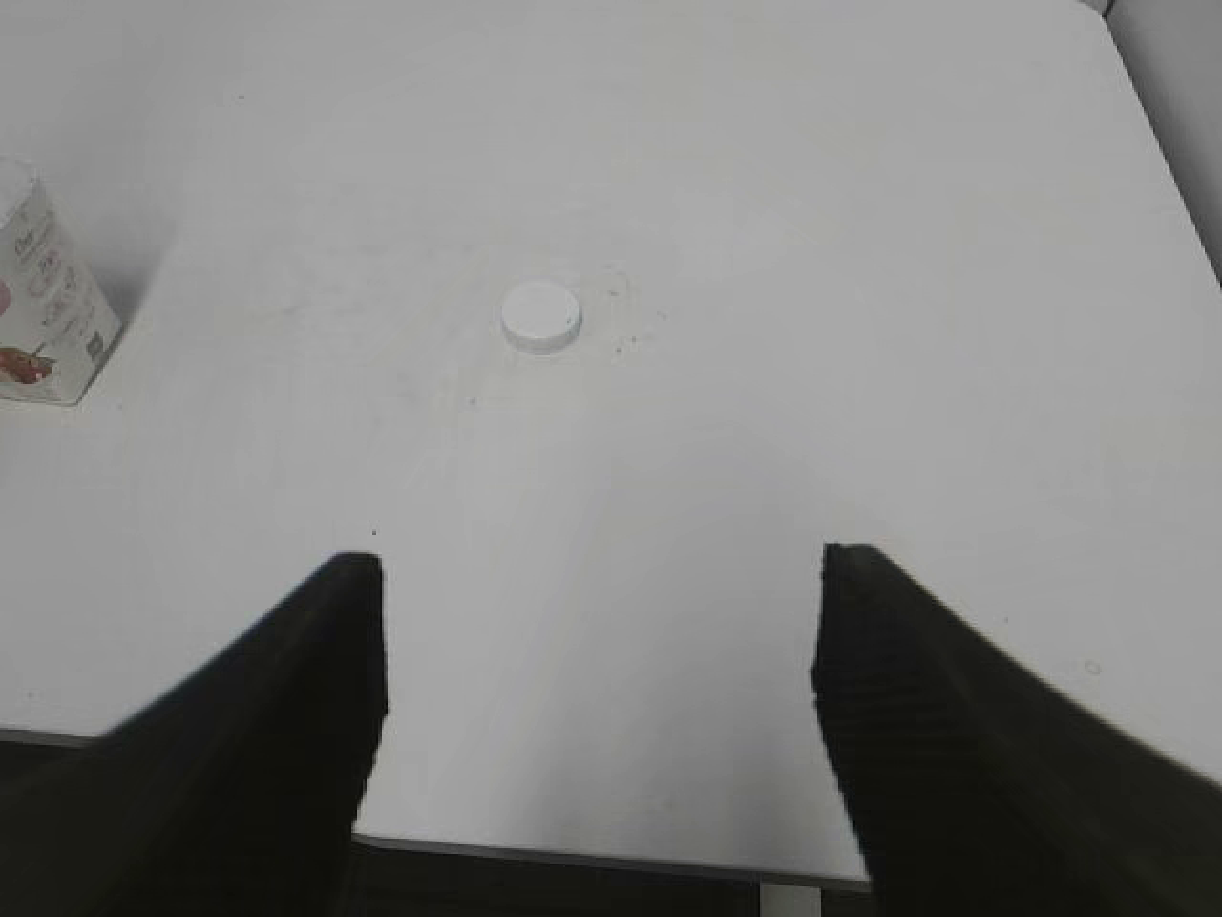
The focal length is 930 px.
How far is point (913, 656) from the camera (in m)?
0.091
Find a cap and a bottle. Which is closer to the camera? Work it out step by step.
Cap: pixel (541, 314), depth ≈ 45.8 cm
Bottle: pixel (42, 298), depth ≈ 38.9 cm
Depths: 38.9 < 45.8
Answer: bottle
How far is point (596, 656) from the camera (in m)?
0.359
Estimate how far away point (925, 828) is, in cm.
8.8
